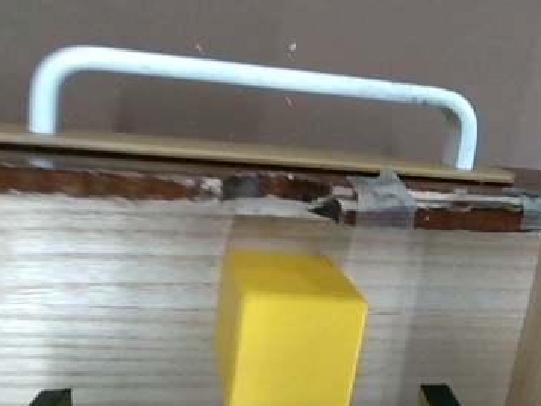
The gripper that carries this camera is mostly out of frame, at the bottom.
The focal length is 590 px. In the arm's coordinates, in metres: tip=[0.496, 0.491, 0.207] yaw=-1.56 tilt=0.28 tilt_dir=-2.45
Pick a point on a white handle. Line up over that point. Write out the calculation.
White handle: pixel (65, 61)
Going straight down, the gripper lands at: (232, 315)
Offset right in the image ≈ -0.048 m
Offset up in the image ≈ 0.086 m
Image right, in the arm's axes = (cos(yaw), sin(yaw)) = (cos(-1.56), sin(-1.56)) = (0.011, -1.000)
Image up, in the arm's axes = (-sin(yaw), cos(yaw)) = (1.000, 0.011)
Move = offset right × image right + offset up × image up = -0.048 × (0.011, -1.000) + 0.086 × (1.000, 0.011) = (0.085, 0.049) m
Target = tip + move = (0.496, 0.491) + (0.085, 0.049) = (0.581, 0.540) m
Length of the move = √(0.085² + 0.049²) = 0.098 m
Lined up before moving (within 0.02 m)? 0.098 ≥ 0.02, so no
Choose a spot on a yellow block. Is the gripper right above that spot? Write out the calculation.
Yellow block: pixel (291, 314)
Going straight down, the gripper lands at: (232, 315)
Offset right in the image ≈ 0.020 m
Offset up in the image ≈ 0.003 m
Image right, in the arm's axes = (cos(yaw), sin(yaw)) = (cos(-1.56), sin(-1.56)) = (0.011, -1.000)
Image up, in the arm's axes = (-sin(yaw), cos(yaw)) = (1.000, 0.011)
Move = offset right × image right + offset up × image up = 0.020 × (0.011, -1.000) + 0.003 × (1.000, 0.011) = (0.003, -0.020) m
Target = tip + move = (0.496, 0.491) + (0.003, -0.020) = (0.499, 0.471) m
Length of the move = √(0.003² + (-0.020)²) = 0.02022 m
Lined up (within 0.02 m)? 0.02022 ≥ 0.02, so no
